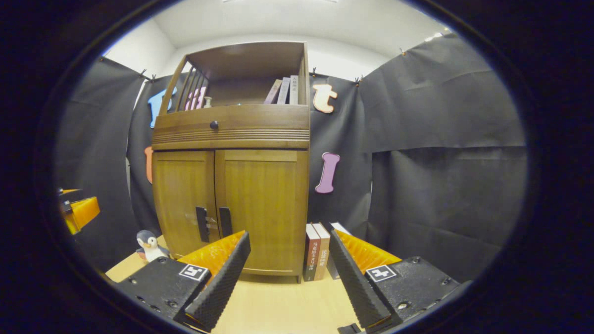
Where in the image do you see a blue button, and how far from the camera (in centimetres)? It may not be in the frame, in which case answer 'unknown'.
unknown
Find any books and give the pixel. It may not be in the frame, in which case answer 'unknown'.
(x=313, y=252)
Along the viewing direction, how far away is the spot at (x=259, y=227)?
Around 45.0 centimeters.
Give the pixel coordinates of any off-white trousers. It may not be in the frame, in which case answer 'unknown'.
unknown
